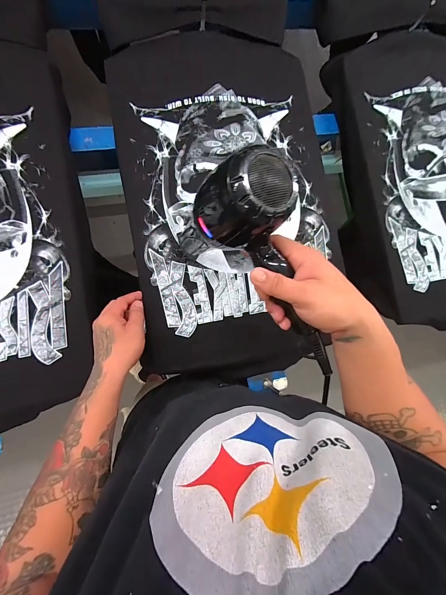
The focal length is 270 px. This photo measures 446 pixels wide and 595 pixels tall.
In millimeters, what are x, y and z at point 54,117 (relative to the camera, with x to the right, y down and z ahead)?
(-310, -333, 497)

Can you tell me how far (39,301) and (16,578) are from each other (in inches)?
13.85

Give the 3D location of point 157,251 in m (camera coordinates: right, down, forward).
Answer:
(-0.121, -0.085, 0.501)

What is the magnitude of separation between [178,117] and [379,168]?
43.7 centimetres

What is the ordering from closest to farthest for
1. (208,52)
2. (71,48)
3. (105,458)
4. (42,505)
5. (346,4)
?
(42,505), (105,458), (208,52), (346,4), (71,48)

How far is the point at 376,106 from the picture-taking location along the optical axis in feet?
1.97

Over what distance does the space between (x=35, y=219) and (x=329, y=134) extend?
0.68 m

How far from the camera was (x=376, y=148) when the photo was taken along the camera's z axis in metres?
0.59

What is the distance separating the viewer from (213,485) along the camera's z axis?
0.23 metres

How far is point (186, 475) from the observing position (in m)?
0.24

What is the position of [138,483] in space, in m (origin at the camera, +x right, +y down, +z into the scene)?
(-0.076, 0.167, 0.243)

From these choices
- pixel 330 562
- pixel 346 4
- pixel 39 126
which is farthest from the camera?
pixel 346 4

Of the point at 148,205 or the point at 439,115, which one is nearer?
the point at 148,205

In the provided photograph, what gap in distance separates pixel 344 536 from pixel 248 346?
0.36 meters

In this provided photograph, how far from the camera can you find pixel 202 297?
50.6cm

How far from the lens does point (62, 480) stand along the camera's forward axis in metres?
0.31

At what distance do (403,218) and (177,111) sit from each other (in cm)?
52.3

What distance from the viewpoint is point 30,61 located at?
1.627ft

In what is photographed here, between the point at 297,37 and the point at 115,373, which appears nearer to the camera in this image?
the point at 115,373

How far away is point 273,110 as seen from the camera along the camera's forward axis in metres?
0.56

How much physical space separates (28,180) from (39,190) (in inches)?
1.00

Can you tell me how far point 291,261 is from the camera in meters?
0.30

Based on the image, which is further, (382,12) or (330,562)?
(382,12)
